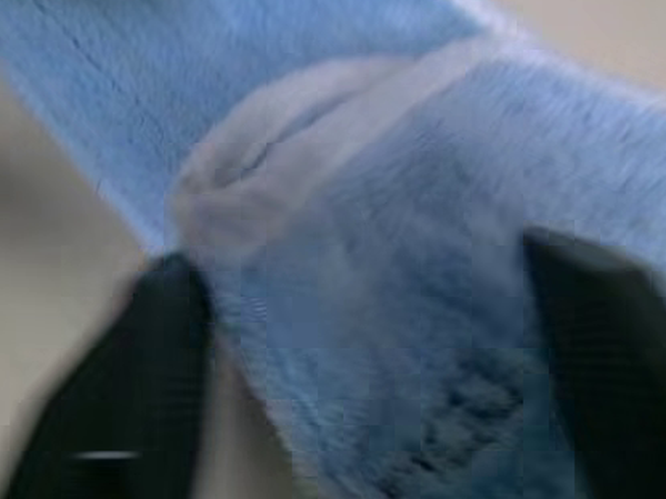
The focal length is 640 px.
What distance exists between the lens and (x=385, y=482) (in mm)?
84

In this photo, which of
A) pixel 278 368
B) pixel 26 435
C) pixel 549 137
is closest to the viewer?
pixel 26 435

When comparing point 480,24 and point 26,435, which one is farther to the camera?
point 480,24

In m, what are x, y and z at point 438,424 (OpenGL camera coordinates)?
(0.014, -0.024, -0.088)

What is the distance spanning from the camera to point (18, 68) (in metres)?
0.141

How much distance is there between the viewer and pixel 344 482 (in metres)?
0.084

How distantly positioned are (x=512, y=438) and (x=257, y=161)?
63 mm

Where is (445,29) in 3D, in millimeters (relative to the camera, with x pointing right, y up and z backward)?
(26, 50, -144)

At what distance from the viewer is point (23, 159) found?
133 millimetres

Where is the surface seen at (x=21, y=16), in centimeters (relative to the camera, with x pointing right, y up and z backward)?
(-7.5, 5.6, -14.7)

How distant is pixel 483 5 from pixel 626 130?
6.1 cm

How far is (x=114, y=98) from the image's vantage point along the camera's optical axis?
132mm

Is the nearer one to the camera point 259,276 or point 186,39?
point 259,276

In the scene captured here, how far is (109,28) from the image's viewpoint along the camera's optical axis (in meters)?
0.141

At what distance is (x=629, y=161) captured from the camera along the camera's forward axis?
11.9cm

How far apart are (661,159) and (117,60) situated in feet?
0.372

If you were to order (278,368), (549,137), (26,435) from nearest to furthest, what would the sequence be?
(26,435), (278,368), (549,137)

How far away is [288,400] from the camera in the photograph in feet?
0.286

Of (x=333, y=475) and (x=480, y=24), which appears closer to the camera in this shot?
(x=333, y=475)

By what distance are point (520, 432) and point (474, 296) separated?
22 mm

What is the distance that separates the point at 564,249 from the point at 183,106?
8.1 cm

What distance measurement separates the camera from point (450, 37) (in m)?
0.141

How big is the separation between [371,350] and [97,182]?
7.2 cm
